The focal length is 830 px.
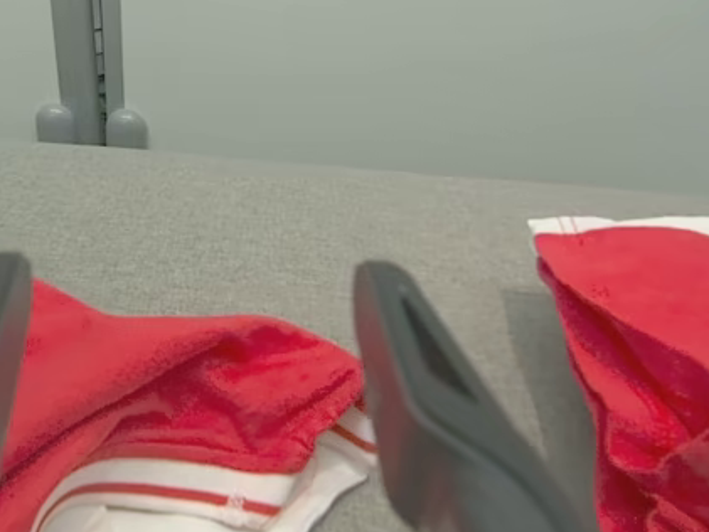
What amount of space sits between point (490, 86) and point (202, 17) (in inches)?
10.10

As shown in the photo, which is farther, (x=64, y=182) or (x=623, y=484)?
(x=64, y=182)

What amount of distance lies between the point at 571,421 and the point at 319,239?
142mm

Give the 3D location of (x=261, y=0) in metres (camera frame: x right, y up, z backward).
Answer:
(-0.079, 0.228, -0.698)

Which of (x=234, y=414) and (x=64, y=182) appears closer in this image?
(x=234, y=414)

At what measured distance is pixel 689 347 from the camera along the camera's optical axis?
0.871 feet

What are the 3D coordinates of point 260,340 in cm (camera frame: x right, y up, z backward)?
(-3.1, -2.4, -27.0)

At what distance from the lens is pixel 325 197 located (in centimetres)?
44.1

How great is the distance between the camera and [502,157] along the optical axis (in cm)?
77.6

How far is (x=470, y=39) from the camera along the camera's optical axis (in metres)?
0.716

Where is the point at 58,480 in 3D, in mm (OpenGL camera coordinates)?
(-83, -61, -224)

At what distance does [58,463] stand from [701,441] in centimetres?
17.3

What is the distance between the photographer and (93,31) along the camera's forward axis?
28.36 inches

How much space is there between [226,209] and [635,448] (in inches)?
9.15

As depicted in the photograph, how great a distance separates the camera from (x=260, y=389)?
26.2 centimetres

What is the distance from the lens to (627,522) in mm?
253

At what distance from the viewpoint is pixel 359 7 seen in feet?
2.299

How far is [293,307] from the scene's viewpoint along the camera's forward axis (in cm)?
34.8

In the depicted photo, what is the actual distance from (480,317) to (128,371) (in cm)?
17.0

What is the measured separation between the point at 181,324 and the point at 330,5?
508 mm
